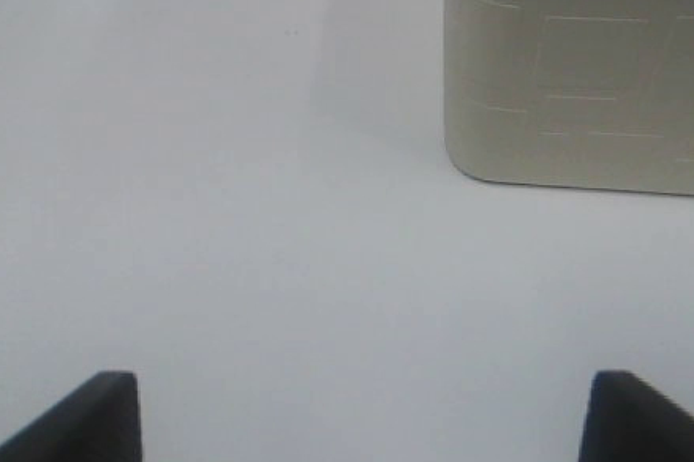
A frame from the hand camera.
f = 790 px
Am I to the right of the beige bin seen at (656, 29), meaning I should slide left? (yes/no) no
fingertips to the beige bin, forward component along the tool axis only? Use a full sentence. The axial distance from the jaws to the beige bin is 27.7 cm.
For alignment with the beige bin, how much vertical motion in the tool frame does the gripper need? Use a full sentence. The gripper's vertical error to the beige bin, expressed in its own frame, is 2.4 cm up.
